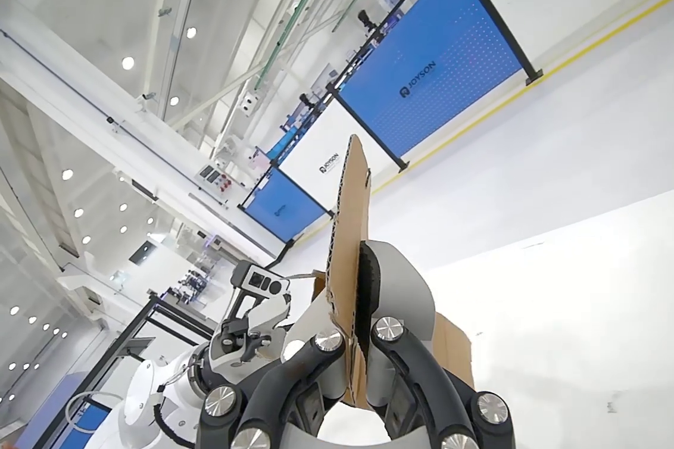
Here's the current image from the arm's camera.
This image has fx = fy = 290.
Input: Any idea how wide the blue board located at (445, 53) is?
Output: Best guess: 0.92 metres.
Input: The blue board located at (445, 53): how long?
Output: It comes to about 1.44 metres.
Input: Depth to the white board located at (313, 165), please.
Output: The depth is 3.63 metres.
